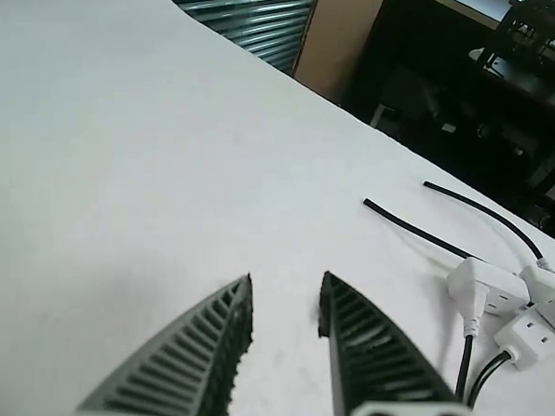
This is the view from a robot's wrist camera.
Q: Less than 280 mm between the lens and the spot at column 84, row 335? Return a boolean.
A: True
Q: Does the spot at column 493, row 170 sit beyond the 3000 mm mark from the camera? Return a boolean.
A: False
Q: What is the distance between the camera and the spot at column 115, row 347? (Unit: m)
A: 0.210 m.
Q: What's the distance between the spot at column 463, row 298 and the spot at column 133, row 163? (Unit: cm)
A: 25.2 cm.
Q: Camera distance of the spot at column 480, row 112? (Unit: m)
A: 1.428 m.
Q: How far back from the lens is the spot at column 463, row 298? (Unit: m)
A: 0.286 m.
